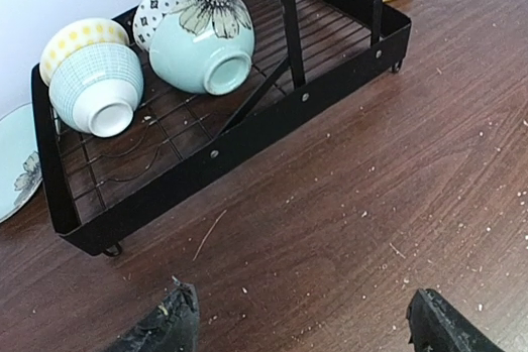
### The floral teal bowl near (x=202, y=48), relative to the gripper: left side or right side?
Left

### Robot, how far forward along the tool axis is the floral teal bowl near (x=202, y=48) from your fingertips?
0.237 m

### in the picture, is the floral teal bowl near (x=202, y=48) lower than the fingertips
No

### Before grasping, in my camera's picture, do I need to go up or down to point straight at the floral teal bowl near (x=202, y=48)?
Up

